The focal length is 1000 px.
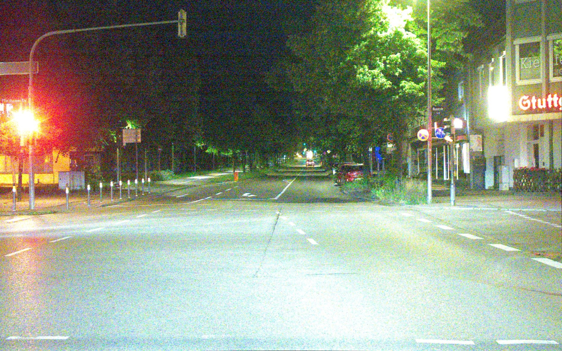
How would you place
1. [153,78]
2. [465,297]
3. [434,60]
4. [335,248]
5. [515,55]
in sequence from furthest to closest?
[153,78]
[515,55]
[434,60]
[335,248]
[465,297]

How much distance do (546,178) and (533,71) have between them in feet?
14.2

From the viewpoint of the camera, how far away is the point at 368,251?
57.0 ft

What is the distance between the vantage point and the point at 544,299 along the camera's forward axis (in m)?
11.4

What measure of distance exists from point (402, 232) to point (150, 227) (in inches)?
227

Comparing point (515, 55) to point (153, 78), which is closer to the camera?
point (515, 55)

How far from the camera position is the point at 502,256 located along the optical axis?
54.3 ft

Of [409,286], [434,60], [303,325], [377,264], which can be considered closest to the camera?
[303,325]

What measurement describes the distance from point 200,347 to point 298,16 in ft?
173

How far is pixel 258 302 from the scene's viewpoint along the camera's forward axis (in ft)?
35.4

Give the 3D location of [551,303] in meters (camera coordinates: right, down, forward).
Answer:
(3.00, 1.44, 11.07)

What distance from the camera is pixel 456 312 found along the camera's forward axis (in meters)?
10.4

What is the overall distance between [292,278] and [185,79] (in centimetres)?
6013

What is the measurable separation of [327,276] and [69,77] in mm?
47173

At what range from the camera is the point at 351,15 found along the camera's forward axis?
39954 millimetres

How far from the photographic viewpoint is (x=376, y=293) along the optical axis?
38.6ft

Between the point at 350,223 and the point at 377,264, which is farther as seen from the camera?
the point at 350,223

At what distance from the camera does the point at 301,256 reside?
16388 mm

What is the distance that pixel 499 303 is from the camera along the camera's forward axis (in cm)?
1112

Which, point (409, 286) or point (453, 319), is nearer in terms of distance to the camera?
point (453, 319)

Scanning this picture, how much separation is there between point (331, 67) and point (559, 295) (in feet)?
104

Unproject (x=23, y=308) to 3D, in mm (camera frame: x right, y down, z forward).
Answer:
(-2643, 1401, 10369)

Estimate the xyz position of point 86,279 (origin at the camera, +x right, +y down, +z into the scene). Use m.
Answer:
(-2.49, 1.37, 12.91)
